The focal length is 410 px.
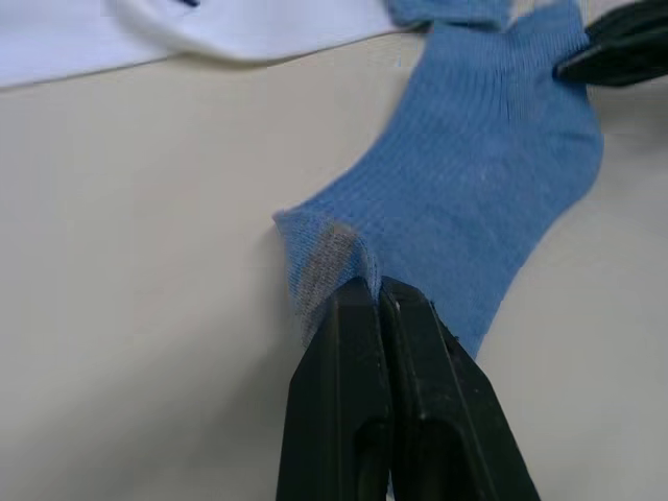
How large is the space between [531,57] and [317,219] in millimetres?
144

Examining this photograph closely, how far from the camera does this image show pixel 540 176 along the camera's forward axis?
163 mm

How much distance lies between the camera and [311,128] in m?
0.181

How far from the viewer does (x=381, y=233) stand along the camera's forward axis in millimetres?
123

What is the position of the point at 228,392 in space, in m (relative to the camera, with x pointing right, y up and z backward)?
(-0.032, -0.043, -0.122)

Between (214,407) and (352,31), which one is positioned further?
(352,31)

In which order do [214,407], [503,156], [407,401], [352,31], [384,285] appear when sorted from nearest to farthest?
1. [407,401]
2. [384,285]
3. [214,407]
4. [503,156]
5. [352,31]

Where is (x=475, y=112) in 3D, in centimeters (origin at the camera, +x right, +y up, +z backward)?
(5.8, 5.7, -16.9)

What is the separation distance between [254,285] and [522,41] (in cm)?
17.5

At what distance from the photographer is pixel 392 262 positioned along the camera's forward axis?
0.122m

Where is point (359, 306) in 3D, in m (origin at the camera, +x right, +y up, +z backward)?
(0.005, -0.011, -0.077)

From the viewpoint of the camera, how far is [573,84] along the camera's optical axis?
186 mm

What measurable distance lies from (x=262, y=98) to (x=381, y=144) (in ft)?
0.222

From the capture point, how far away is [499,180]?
0.154 metres

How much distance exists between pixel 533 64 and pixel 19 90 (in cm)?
22.1

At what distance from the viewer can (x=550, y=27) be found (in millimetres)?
198

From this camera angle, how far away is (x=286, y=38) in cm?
20.4

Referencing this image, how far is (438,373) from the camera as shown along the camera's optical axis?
0.063m

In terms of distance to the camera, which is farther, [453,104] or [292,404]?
[453,104]

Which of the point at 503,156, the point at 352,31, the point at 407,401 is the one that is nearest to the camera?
the point at 407,401

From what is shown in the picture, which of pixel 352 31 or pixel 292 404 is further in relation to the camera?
pixel 352 31

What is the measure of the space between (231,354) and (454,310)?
7.1 centimetres

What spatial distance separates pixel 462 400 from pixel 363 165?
4.08 inches
